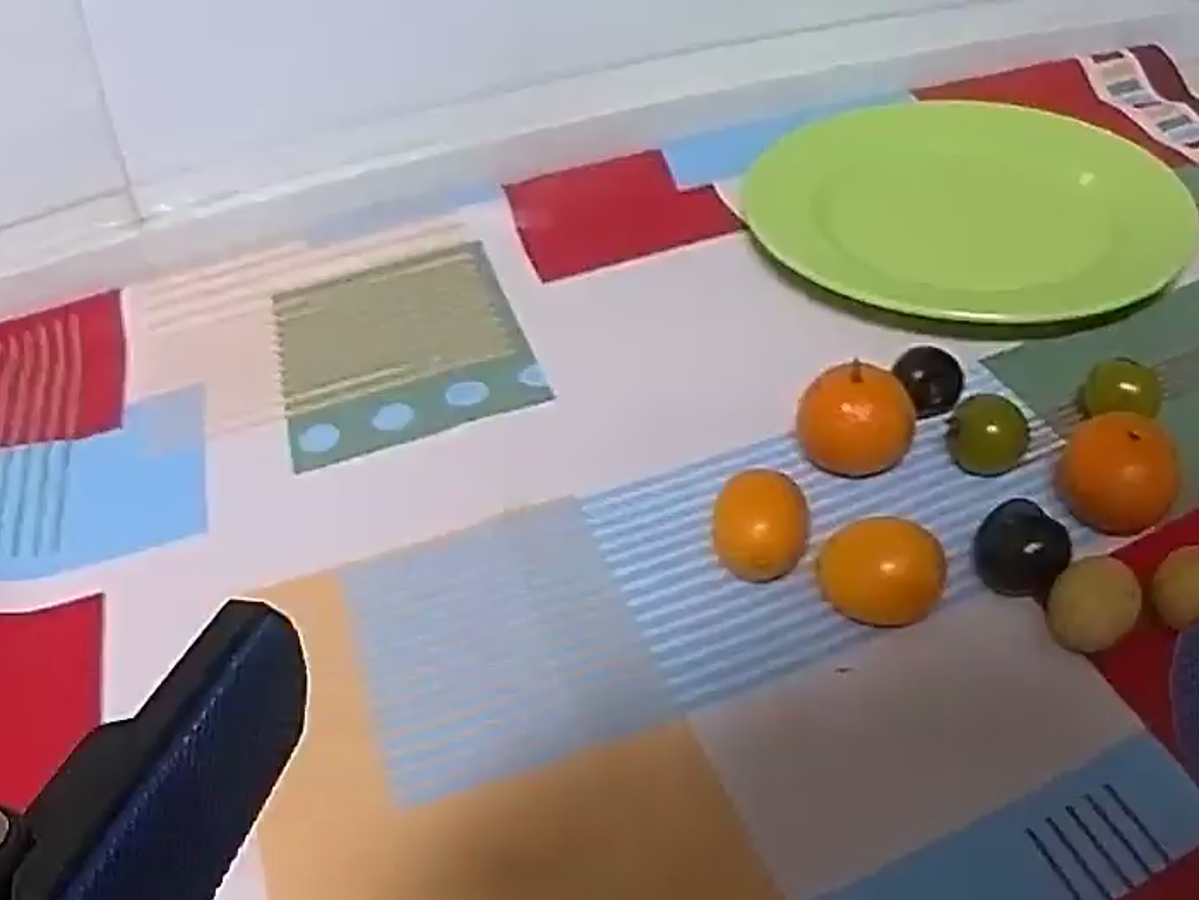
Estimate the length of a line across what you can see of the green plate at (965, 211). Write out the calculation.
Physical span ≈ 21.8 cm
Opposite edges: (740, 196), (1198, 229)
Span in the image = √((1198 - 740)² + (229 - 196)²) = 459 px
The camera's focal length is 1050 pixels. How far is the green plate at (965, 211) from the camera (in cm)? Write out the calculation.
Distance from the camera = focal length × physical span / span in the image = 1050 × 21.8 / 459 = 49.9 cm
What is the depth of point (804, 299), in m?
0.457
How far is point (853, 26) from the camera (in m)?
0.590
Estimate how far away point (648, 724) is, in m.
0.278
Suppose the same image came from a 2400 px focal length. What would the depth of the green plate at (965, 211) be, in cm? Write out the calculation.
Distance from the camera = focal length × physical span / span in the image = 2400 × 21.8 / 459 = 114.0 cm
